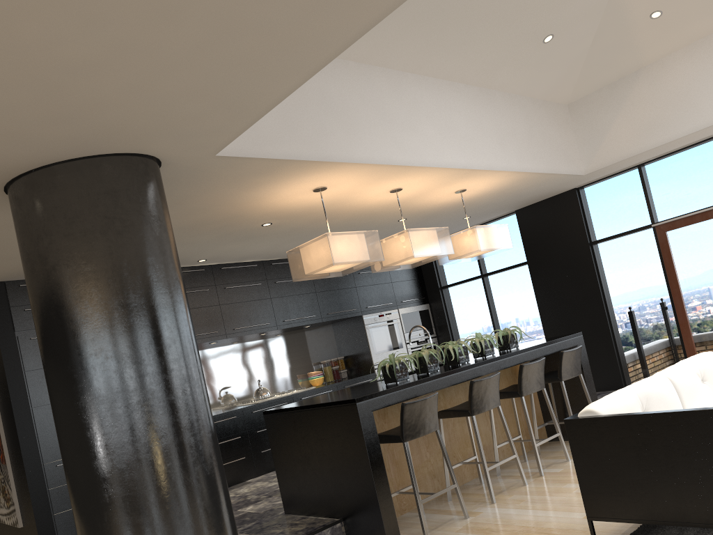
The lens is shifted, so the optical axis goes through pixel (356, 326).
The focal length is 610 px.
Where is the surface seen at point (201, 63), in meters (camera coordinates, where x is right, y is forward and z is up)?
(-0.67, 2.66, 1.14)

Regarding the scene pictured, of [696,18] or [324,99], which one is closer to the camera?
[324,99]

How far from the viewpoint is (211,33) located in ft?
8.03

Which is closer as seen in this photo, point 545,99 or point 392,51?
point 392,51

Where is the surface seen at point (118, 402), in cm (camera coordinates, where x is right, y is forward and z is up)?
(-128, 330, -41)

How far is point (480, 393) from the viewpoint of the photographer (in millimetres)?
4861

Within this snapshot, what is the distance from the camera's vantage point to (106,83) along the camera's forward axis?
2643mm

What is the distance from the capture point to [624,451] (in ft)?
10.5

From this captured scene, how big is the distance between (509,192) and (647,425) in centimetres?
430

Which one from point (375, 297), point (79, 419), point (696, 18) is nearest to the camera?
point (79, 419)

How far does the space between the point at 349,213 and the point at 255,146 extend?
2247mm

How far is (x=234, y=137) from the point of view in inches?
140

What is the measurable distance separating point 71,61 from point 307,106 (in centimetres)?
213

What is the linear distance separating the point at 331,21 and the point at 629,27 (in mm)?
4363

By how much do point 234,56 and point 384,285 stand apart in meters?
6.34

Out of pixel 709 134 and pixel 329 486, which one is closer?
pixel 329 486

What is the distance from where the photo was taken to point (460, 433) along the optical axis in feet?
18.4

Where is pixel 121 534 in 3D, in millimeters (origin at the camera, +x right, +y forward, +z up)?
(-1253, 3277, -1110)

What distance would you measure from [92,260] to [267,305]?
422 cm

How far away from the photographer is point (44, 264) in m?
3.37

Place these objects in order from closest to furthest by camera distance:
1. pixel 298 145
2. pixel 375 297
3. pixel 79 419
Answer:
pixel 79 419 < pixel 298 145 < pixel 375 297

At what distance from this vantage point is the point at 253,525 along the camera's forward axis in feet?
15.8

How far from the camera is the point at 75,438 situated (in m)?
3.35
